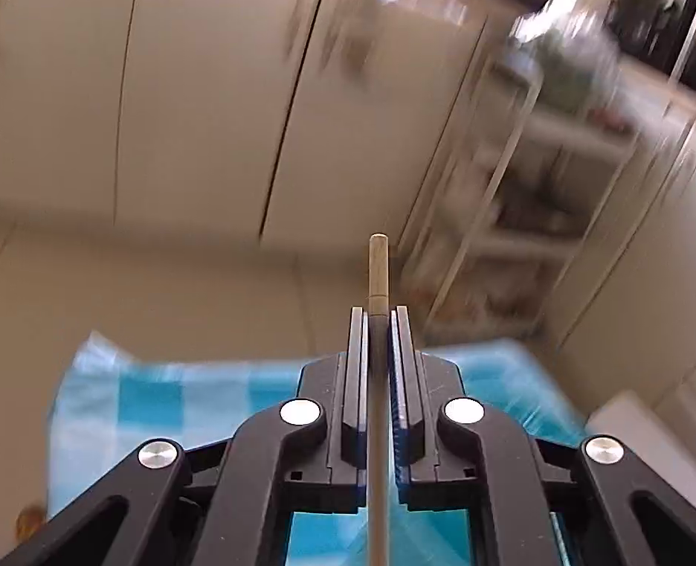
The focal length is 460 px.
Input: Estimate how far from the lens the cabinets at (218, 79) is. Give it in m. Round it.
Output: Looks like 0.84m.
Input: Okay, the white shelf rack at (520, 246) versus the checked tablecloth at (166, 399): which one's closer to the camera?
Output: The checked tablecloth is nearer the lens.
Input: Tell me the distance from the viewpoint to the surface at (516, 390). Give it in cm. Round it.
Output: Roughly 47cm.
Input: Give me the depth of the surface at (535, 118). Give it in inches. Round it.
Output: 30in or so.
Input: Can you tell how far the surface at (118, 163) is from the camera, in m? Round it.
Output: I'd say 0.92m.
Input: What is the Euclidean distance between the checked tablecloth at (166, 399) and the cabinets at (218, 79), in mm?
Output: Somewhere around 715mm.
